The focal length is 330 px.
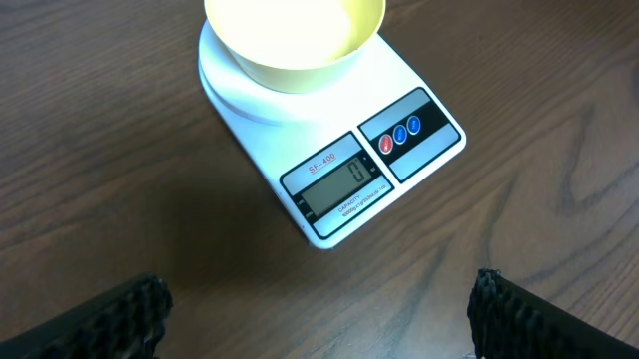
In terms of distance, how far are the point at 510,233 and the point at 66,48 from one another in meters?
0.411

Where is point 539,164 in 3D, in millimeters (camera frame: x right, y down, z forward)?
(183, -13, 271)

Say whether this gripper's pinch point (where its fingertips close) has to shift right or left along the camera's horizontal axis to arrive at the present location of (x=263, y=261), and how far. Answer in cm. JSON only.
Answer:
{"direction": "left", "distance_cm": 4.1}

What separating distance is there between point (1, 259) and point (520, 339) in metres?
0.310

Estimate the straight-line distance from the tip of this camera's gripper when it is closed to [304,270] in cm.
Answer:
14.1

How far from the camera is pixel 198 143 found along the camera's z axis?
0.262 metres

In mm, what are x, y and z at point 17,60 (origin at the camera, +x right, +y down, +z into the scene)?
(-268, -105, 283)

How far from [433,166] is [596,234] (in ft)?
0.461

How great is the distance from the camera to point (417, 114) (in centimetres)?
25.8

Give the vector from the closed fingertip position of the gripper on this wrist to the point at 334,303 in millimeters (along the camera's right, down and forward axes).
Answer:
(10, 53, 130)

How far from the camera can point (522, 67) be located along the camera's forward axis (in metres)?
0.305

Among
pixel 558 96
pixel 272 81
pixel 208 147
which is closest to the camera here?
pixel 272 81

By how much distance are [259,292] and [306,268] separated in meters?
0.036

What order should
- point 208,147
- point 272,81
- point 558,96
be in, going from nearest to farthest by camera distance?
point 272,81
point 208,147
point 558,96

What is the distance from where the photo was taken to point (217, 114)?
0.272 metres

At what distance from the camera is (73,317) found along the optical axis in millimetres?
65

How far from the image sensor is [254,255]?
23.4 cm

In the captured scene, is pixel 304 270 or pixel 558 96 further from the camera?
pixel 558 96

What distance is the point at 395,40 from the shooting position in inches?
12.13

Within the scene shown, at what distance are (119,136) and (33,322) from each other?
0.141 meters

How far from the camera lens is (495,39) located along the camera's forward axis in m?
0.315

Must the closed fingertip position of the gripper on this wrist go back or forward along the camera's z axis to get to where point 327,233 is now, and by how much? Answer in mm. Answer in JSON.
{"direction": "forward", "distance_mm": 131}

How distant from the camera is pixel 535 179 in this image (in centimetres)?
26.5

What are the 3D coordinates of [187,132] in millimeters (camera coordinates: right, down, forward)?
(-110, -39, 265)

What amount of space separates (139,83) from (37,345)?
0.274 meters

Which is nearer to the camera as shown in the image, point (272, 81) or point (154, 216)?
point (272, 81)

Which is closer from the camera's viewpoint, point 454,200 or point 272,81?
point 272,81
